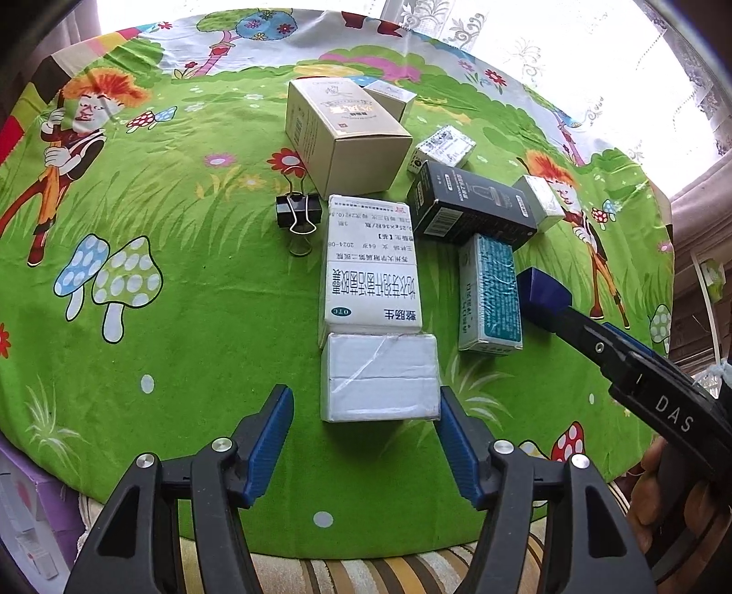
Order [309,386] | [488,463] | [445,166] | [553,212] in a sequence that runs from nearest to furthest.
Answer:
[488,463] < [309,386] < [445,166] < [553,212]

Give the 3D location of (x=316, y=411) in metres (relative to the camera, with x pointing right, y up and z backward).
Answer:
(-0.022, -0.047, -0.131)

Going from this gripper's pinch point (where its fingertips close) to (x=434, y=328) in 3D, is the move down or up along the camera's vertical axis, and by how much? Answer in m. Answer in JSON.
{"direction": "up", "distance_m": 0.027}

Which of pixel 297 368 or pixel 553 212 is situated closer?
pixel 297 368

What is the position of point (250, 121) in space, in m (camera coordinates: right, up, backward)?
(-0.097, 0.170, -0.190)

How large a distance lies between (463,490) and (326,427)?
0.075 meters

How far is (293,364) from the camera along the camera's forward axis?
136 millimetres

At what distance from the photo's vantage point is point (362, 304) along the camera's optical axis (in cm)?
11.2

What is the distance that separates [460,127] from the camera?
25.9 centimetres

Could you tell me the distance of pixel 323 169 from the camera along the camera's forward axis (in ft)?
0.499

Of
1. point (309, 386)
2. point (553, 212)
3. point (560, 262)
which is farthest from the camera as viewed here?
point (560, 262)

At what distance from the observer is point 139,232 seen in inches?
5.35

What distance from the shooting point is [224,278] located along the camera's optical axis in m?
0.141

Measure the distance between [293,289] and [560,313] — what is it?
15.1 cm

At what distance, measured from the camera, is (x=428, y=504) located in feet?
0.414

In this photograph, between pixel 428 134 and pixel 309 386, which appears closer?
pixel 309 386

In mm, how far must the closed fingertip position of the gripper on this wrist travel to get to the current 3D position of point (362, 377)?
31

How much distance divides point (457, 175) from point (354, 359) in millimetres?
133

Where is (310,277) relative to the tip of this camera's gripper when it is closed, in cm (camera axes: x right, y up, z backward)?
(-2.8, 5.6, -2.3)

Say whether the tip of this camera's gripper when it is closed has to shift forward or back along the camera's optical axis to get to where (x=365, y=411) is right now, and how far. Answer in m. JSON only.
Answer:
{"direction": "back", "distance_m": 0.033}

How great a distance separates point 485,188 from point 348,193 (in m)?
0.090

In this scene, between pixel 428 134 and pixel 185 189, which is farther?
pixel 428 134

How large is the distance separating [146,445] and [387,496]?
0.128 m

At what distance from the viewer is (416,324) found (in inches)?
4.48

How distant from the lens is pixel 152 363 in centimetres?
11.6

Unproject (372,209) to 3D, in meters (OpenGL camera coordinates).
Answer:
(0.005, 0.051, -0.129)

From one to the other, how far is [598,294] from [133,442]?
0.402 metres
